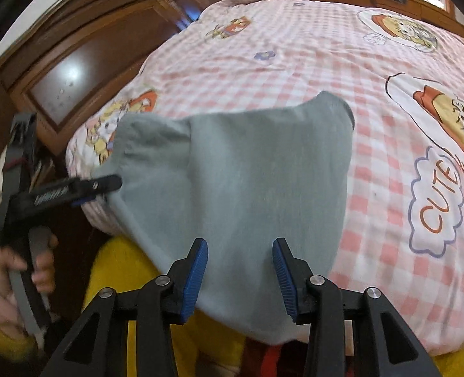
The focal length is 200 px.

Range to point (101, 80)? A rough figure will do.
~48 centimeters
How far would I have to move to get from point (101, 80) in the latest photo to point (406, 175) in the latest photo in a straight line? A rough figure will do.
~79 centimeters
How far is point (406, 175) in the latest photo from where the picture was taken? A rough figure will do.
~14 centimeters
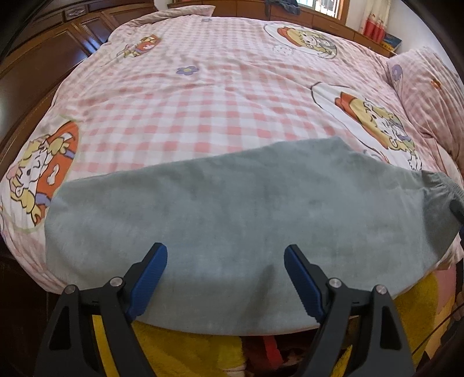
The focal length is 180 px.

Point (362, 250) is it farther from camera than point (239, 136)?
No
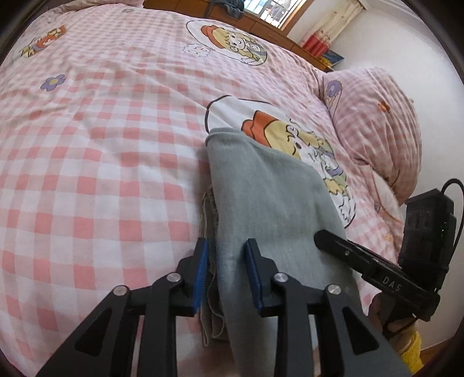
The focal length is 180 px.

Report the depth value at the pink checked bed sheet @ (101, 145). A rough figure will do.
~14 centimeters
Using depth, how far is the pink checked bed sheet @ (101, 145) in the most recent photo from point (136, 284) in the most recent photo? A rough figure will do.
~13 centimeters
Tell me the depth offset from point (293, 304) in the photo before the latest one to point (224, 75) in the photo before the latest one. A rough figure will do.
~19 centimeters
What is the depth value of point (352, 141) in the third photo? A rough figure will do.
~43 centimeters
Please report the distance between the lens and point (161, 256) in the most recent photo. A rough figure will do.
~11 centimeters
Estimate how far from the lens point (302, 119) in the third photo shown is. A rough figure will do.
~38 centimeters
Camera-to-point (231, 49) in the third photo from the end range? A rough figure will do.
~46 centimeters
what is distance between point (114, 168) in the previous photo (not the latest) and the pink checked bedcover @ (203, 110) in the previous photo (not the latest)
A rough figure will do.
~15 centimeters
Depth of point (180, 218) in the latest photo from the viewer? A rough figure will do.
~14 centimeters
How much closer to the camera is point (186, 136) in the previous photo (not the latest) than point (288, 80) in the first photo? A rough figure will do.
8 centimeters
